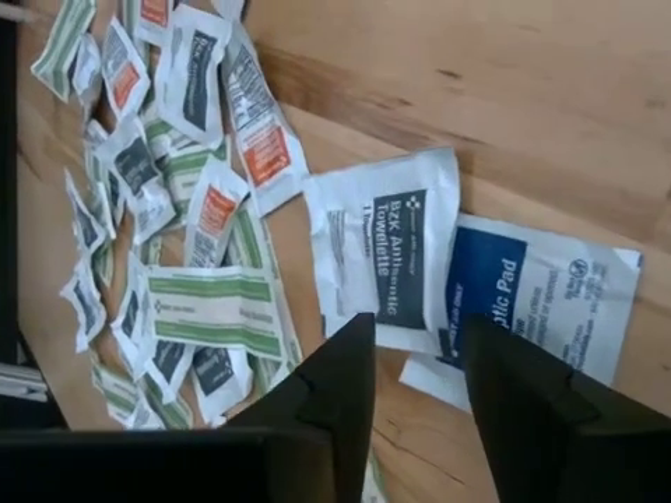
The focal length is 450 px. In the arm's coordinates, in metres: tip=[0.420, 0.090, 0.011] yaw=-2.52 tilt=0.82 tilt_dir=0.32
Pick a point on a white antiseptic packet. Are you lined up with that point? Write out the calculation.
White antiseptic packet: pixel (383, 204)
Where the gripper would land if lowered vertically: (450, 319)
Error right in the image ≈ -0.024 m
Error up in the image ≈ 0.028 m
Image right, in the arm's axes = (cos(yaw), sin(yaw)) = (cos(-2.52), sin(-2.52)) = (-0.813, -0.582)
Image up, in the arm's axes = (-sin(yaw), cos(yaw)) = (0.582, -0.813)
Move = error right * image right + error up * image up = -0.024 * (-0.813, -0.582) + 0.028 * (0.582, -0.813) = (0.036, -0.009) m
Target = tip + move = (0.420, 0.090) + (0.036, -0.009) = (0.456, 0.081) m
Length of the move = sqrt(0.036^2 + (-0.009)^2) = 0.037 m
Lined up (within 0.02 m)? 0.037 >= 0.02, so no
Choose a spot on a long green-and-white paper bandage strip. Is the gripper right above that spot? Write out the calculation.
Long green-and-white paper bandage strip: pixel (55, 62)
Where the gripper would land if lowered vertically: (450, 319)
Error right in the image ≈ -0.302 m
Error up in the image ≈ 0.116 m
Image right, in the arm's axes = (cos(yaw), sin(yaw)) = (cos(-2.52), sin(-2.52)) = (-0.813, -0.582)
Image up, in the arm's axes = (-sin(yaw), cos(yaw)) = (0.582, -0.813)
Move = error right * image right + error up * image up = -0.302 * (-0.813, -0.582) + 0.116 * (0.582, -0.813) = (0.313, 0.081) m
Target = tip + move = (0.420, 0.090) + (0.313, 0.081) = (0.733, 0.171) m
Length of the move = sqrt(0.313^2 + 0.081^2) = 0.323 m
Lined up (within 0.02 m)? 0.323 >= 0.02, so no
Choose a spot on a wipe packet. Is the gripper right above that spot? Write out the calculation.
Wipe packet: pixel (269, 147)
Where the gripper would land if lowered vertically: (450, 319)
Error right in the image ≈ -0.078 m
Error up in the image ≈ 0.047 m
Image right, in the arm's axes = (cos(yaw), sin(yaw)) = (cos(-2.52), sin(-2.52)) = (-0.813, -0.582)
Image up, in the arm's axes = (-sin(yaw), cos(yaw)) = (0.582, -0.813)
Move = error right * image right + error up * image up = -0.078 * (-0.813, -0.582) + 0.047 * (0.582, -0.813) = (0.091, 0.007) m
Target = tip + move = (0.420, 0.090) + (0.091, 0.007) = (0.511, 0.097) m
Length of the move = sqrt(0.091^2 + 0.007^2) = 0.091 m
Lined up (within 0.02 m)? 0.091 >= 0.02, so no
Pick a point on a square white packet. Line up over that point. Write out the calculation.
Square white packet: pixel (126, 77)
Where the gripper would land if lowered vertically: (450, 319)
Error right in the image ≈ -0.192 m
Error up in the image ≈ 0.089 m
Image right, in the arm's axes = (cos(yaw), sin(yaw)) = (cos(-2.52), sin(-2.52)) = (-0.813, -0.582)
Image up, in the arm's axes = (-sin(yaw), cos(yaw)) = (0.582, -0.813)
Move = error right * image right + error up * image up = -0.192 * (-0.813, -0.582) + 0.089 * (0.582, -0.813) = (0.208, 0.039) m
Target = tip + move = (0.420, 0.090) + (0.208, 0.039) = (0.628, 0.129) m
Length of the move = sqrt(0.208^2 + 0.039^2) = 0.212 m
Already lined up (within 0.02 m)? 0.212 >= 0.02, so no
